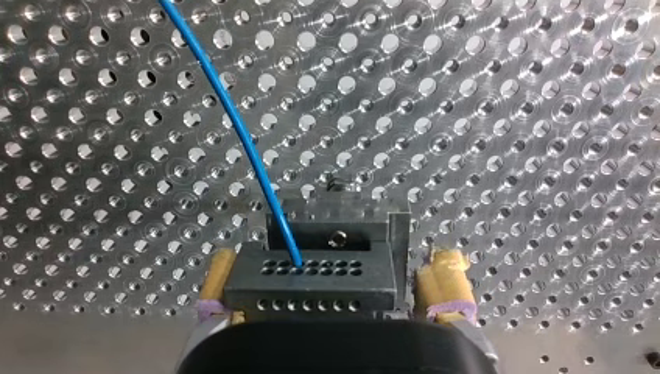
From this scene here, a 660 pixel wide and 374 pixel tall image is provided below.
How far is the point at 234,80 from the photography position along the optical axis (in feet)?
0.769

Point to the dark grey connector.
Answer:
(312, 285)

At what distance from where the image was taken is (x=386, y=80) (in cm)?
23.2

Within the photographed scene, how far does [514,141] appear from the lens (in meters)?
0.244

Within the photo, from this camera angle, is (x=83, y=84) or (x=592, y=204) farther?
(x=592, y=204)

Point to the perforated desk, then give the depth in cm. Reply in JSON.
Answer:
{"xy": [505, 117], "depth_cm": 23.9}

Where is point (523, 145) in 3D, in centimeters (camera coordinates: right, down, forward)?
(10.0, -2.8, 24.6)

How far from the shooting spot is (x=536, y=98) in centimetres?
23.4

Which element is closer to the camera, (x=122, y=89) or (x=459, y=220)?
(x=122, y=89)

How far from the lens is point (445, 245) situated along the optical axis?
0.275 metres

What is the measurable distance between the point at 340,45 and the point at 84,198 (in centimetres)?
16.8

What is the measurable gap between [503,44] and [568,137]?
6.2cm

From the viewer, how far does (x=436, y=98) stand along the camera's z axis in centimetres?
23.5

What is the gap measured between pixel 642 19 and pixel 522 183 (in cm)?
9.3

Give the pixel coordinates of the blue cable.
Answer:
(246,142)

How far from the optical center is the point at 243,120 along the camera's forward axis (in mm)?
243

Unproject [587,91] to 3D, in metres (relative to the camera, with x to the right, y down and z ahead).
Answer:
(0.126, -0.053, 0.231)

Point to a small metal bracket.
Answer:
[335, 226]

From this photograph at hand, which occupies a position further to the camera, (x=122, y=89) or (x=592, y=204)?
(x=592, y=204)

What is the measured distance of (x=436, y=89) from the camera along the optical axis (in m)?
0.233

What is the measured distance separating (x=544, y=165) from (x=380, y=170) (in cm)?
8.7
